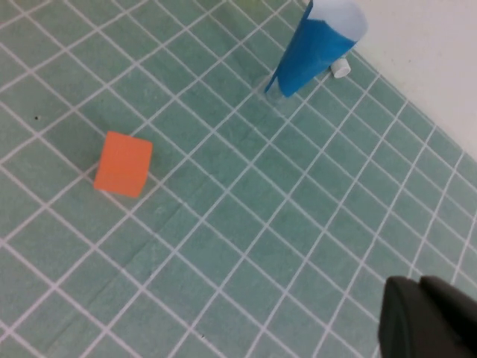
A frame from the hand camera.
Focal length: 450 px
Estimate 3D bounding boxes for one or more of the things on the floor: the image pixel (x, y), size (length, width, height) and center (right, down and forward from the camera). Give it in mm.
1. orange block: [124, 159], [37, 37, 36], [-94, -9, 364] mm

